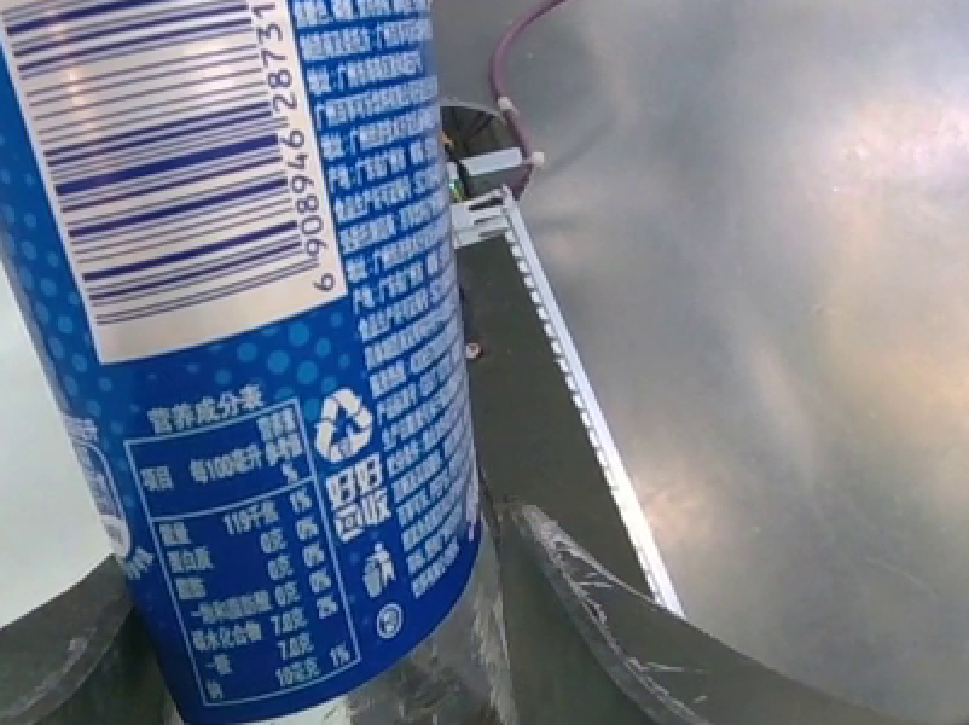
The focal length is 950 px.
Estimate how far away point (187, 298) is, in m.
0.088
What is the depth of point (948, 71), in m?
0.571
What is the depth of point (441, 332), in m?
0.105
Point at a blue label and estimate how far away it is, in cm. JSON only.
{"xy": [189, 88], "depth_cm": 8.1}
